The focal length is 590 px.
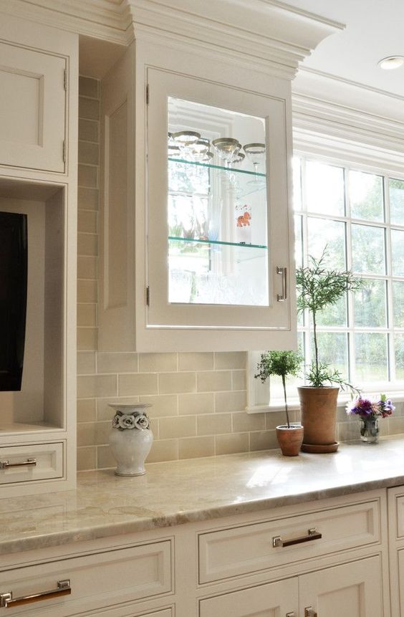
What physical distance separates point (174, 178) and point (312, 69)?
110 cm

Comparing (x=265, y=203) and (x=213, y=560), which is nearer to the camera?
(x=213, y=560)

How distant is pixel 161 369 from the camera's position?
7.89ft

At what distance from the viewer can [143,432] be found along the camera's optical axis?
6.82 ft

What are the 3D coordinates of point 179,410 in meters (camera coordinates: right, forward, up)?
(-0.09, 2.44, -0.42)

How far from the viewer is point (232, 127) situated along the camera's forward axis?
2.24 m

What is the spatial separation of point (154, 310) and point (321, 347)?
53.9 inches

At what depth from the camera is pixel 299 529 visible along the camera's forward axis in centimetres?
186

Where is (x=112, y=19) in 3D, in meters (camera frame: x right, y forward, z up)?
(-0.31, 2.04, 0.99)

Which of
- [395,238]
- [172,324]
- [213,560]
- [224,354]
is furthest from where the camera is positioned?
[395,238]

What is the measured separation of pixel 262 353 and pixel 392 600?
1.09m

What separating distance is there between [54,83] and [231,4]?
2.32 ft

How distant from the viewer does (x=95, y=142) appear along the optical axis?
2314 millimetres

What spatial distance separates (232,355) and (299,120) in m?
1.23

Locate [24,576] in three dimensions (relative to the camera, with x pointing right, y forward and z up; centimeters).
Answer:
(-43, 144, -65)

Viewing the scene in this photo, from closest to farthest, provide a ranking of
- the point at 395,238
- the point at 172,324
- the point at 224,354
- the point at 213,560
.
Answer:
the point at 213,560
the point at 172,324
the point at 224,354
the point at 395,238

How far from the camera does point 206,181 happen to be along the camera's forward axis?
2.16 m

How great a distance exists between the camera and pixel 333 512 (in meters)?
1.93

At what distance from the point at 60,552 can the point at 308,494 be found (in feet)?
2.54

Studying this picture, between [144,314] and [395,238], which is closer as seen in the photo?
[144,314]

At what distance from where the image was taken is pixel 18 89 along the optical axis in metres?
1.88

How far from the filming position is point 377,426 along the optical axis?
2.88 metres

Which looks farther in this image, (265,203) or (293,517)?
(265,203)
